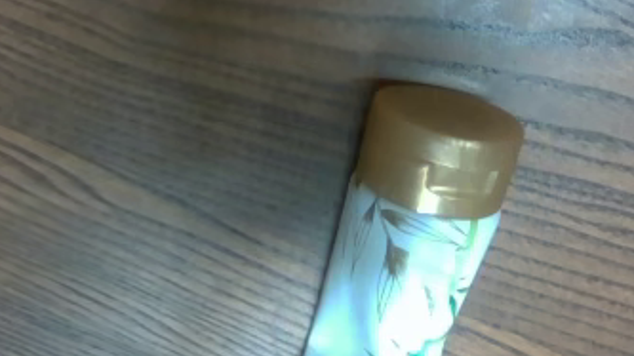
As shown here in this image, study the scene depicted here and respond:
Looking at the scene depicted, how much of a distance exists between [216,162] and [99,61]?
0.06m

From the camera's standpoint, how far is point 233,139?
0.23 m

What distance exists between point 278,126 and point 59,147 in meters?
0.08

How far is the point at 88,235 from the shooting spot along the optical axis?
0.804ft

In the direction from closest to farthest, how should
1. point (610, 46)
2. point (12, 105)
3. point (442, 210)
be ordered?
1. point (442, 210)
2. point (610, 46)
3. point (12, 105)

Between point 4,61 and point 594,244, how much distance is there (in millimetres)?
229

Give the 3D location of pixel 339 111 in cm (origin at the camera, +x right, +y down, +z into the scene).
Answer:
(0.8, -2.4, 22.2)

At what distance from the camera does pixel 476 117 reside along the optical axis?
7.57 inches

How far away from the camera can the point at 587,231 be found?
230mm

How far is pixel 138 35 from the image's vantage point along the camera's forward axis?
21.7cm

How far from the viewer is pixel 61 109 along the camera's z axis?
22.9cm

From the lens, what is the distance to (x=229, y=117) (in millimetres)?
225

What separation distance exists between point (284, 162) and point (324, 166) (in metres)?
0.01

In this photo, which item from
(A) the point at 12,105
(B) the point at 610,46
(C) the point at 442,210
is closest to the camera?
(C) the point at 442,210

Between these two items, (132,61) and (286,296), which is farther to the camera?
(286,296)

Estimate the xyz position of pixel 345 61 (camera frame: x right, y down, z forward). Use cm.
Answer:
(1.0, -4.1, 21.6)

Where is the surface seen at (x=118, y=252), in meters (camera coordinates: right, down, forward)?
(-0.079, 0.029, 0.247)

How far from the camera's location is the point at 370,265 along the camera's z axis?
194 millimetres

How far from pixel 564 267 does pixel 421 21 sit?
0.11 meters

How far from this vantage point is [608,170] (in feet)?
0.73

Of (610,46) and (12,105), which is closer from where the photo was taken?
(610,46)

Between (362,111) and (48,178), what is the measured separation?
12.3 cm

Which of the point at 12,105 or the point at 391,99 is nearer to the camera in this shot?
the point at 391,99
